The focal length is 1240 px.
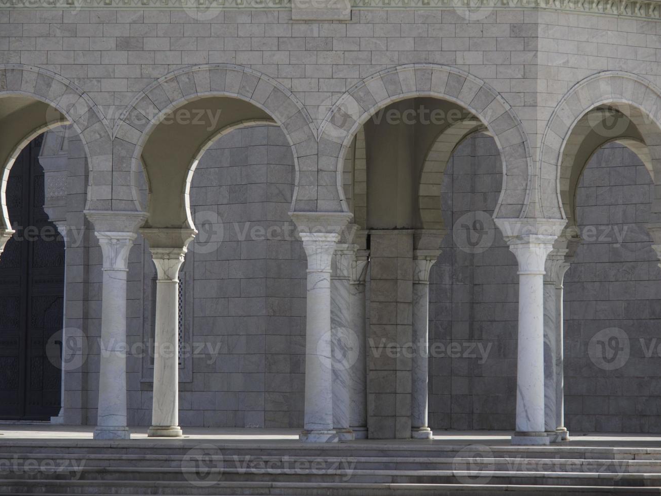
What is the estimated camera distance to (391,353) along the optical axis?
67.6 feet

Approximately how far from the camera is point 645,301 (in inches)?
1001

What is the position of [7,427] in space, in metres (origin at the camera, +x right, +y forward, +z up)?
(-6.67, 25.63, -3.71)

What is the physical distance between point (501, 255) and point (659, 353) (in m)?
3.90

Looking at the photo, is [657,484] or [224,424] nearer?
[657,484]

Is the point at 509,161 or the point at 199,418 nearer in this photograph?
the point at 509,161

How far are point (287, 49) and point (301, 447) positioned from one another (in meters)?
5.61

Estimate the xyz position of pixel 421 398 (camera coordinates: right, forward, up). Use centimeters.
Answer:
(155, 2106, -255)

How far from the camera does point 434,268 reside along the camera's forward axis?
26.9 meters

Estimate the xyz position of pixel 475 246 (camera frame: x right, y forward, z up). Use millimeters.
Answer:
(3155, 26935, 33)

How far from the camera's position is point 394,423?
20.4 meters

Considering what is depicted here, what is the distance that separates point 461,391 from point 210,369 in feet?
17.8

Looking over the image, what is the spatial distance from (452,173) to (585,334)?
4485 mm

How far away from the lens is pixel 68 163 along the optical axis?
91.3 ft

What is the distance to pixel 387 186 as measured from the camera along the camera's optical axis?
2092 cm

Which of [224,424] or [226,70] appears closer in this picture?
[226,70]

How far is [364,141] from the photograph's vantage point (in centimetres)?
2106

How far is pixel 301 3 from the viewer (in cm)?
1763

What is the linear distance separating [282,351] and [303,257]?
6.68 ft

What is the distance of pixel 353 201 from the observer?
20.8 meters

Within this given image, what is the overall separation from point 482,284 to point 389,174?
6703 mm
